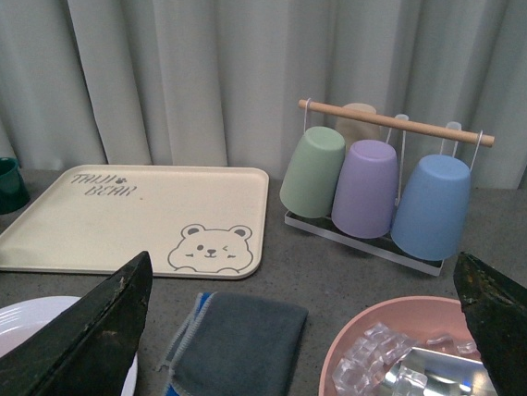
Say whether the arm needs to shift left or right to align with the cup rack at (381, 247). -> right
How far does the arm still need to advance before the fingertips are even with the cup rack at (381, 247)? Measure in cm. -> 31.0 centimeters
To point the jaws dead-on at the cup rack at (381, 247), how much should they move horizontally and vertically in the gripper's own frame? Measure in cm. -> 14.8 centimeters to the right; 26.1 centimeters down
